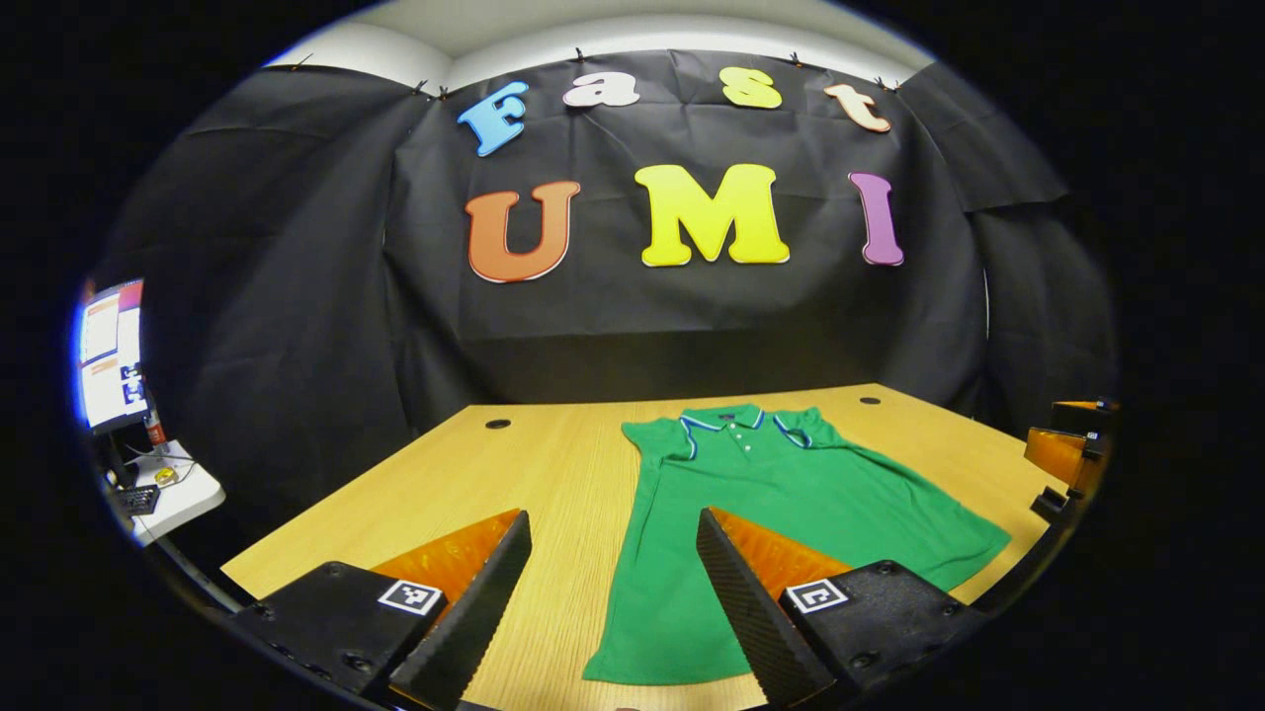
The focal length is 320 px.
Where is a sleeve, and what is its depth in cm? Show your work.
Location: (660, 437)
Edge pixels: (633, 442), (688, 436)
Span in pixels = √((688 − 633)² + (442 − 436)²) = 55 px
Physical span ≈ 8.9 cm
Depth = focal length × physical span ÷ span in pixels = 320 × 8.9 ÷ 55 = 51.8 cm
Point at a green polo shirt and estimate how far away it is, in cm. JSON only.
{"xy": [757, 462], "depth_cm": 38.5}
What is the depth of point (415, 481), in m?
0.353
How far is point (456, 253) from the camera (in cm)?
67.9
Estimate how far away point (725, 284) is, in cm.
64.1
